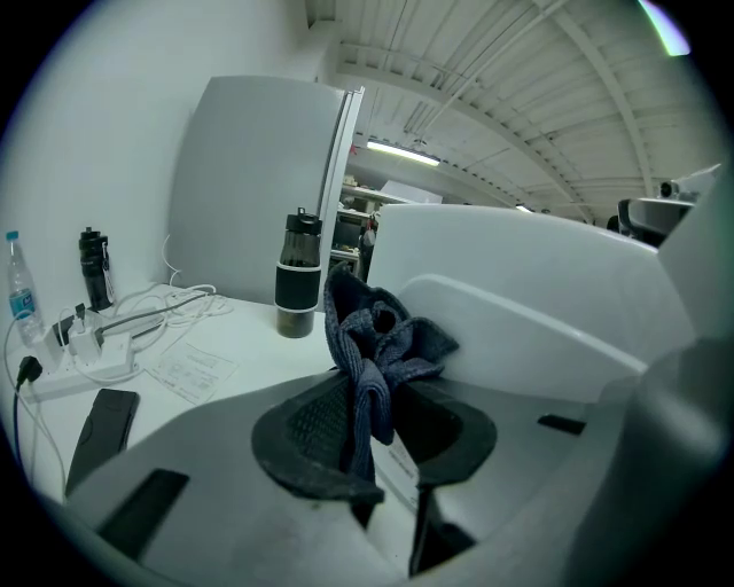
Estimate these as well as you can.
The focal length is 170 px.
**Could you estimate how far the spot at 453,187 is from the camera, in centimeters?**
Approximately 328.1 centimeters.

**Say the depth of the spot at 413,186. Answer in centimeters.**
Approximately 343.4 centimeters.

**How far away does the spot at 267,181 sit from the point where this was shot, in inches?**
Approximately 16.6 inches.

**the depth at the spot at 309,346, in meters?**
Approximately 0.337 meters.

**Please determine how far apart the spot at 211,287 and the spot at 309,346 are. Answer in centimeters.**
Approximately 37.0 centimeters.

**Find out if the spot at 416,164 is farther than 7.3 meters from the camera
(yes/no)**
No.

